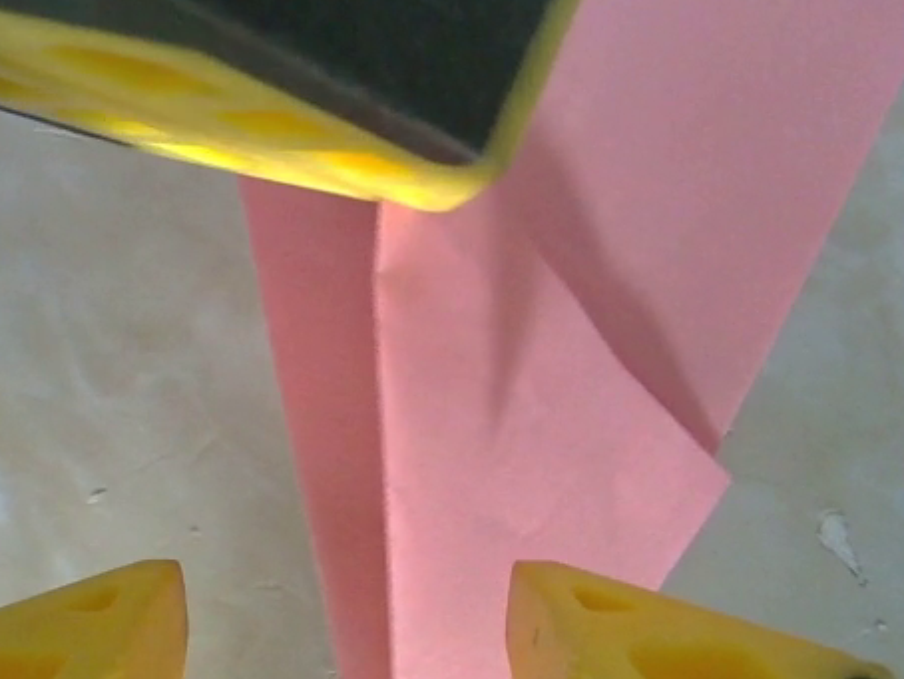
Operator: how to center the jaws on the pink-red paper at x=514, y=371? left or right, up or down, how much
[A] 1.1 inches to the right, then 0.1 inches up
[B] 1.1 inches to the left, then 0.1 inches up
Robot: [A] 1.1 inches to the right, then 0.1 inches up
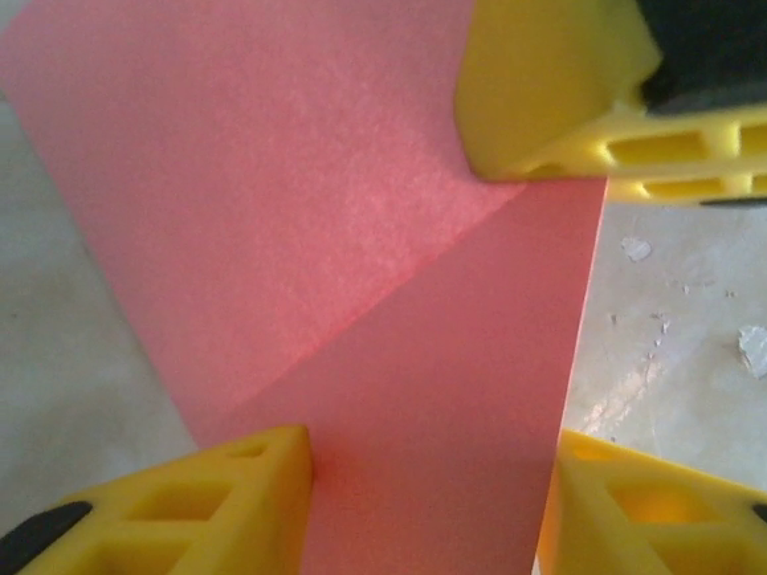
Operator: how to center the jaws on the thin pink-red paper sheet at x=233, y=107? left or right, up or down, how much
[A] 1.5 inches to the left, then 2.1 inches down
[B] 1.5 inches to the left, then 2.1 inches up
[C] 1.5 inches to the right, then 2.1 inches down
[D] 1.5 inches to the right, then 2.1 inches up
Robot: [B] 1.5 inches to the left, then 2.1 inches up
